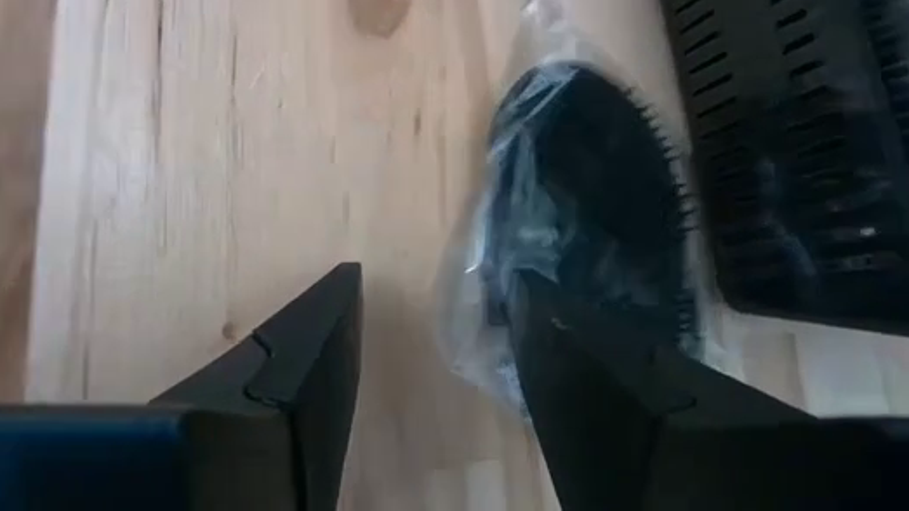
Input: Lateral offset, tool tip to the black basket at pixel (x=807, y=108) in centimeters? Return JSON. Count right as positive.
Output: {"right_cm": 9.0}
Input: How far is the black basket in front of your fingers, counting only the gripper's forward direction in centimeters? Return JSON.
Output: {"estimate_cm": 3.5}
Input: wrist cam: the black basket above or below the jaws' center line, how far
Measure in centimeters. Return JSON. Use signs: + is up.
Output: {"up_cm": 3.1}
